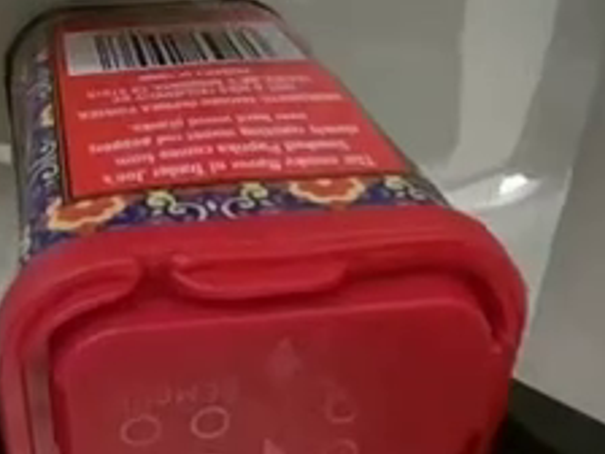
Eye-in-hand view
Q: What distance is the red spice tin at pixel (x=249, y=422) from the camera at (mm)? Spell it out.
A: Eighty-four millimetres
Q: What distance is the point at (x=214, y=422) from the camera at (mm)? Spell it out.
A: Eighty-three millimetres
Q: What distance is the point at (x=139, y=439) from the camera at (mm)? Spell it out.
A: Eighty millimetres
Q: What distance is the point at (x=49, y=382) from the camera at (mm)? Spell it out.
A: Seventy-six millimetres
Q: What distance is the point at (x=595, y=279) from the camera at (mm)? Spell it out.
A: One hundred eighty-five millimetres
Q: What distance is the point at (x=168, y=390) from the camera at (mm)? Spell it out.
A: Seventy-nine millimetres
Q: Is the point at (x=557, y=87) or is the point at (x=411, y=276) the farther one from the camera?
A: The point at (x=557, y=87)
